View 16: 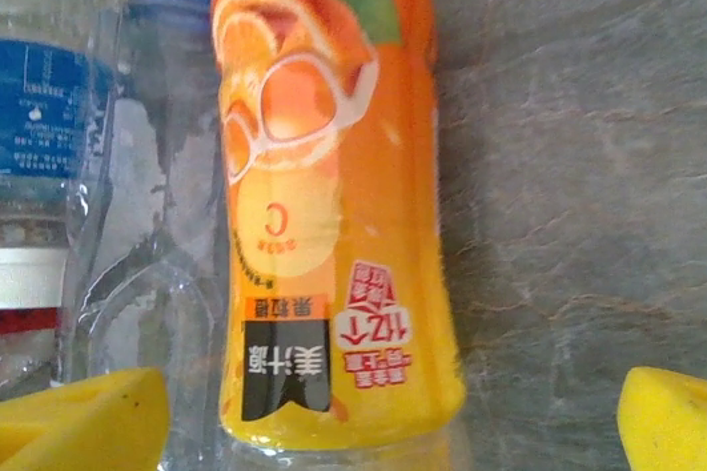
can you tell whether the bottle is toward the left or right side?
Left
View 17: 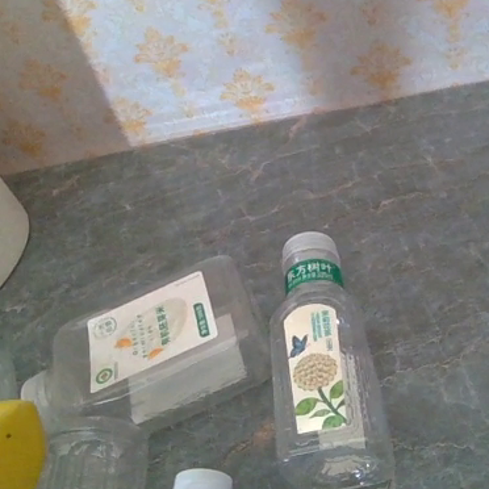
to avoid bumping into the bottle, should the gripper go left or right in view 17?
Left
